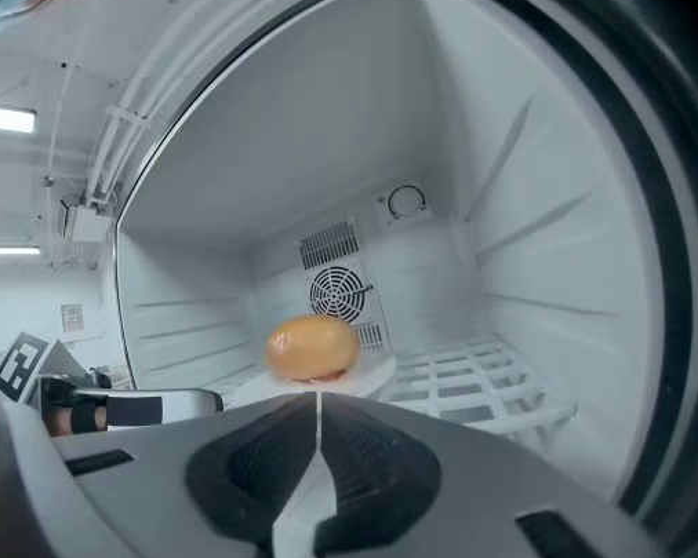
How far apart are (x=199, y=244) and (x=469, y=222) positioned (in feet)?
1.19

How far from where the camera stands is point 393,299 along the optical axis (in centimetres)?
26.3

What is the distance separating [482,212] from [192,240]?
1.174ft

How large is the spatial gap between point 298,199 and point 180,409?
0.26 m

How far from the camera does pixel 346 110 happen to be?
0.488ft

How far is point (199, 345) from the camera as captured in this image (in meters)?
0.24

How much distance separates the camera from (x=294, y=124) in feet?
0.49

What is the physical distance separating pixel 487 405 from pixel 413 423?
0.06m

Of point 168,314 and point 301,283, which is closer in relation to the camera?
point 168,314

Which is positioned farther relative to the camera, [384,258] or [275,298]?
[275,298]

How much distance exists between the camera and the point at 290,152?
0.592 feet

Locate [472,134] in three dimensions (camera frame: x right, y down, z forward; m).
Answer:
(0.084, -0.095, 0.116)

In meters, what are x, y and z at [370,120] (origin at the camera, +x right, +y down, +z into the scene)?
(0.022, -0.141, 0.164)

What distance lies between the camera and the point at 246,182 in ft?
0.66

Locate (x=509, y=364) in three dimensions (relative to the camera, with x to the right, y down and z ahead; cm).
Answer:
(12.2, 6.2, 13.3)

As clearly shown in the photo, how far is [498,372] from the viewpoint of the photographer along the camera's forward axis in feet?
0.42

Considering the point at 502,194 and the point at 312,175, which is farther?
the point at 312,175

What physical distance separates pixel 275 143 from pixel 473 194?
0.18 metres

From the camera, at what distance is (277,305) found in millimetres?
325

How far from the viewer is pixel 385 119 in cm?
16.4

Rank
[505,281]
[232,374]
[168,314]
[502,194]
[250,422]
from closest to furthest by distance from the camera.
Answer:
[250,422] → [502,194] → [505,281] → [168,314] → [232,374]

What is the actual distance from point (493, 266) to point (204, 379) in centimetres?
36.1

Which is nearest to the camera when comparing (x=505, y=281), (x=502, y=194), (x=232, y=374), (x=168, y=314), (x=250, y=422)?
(x=250, y=422)
